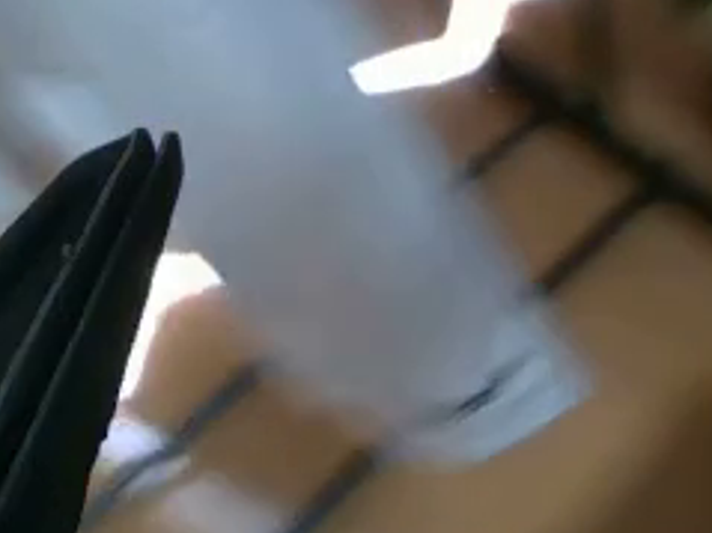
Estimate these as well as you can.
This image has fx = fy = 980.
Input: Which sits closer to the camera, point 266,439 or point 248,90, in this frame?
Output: point 248,90
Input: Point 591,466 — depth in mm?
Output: 881
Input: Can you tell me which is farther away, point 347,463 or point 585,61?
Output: point 585,61
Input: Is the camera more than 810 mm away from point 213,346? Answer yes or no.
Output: Yes
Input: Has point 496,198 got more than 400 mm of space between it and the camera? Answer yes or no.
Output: Yes
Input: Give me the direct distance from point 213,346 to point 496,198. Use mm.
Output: 338
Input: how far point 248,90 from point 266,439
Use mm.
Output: 659
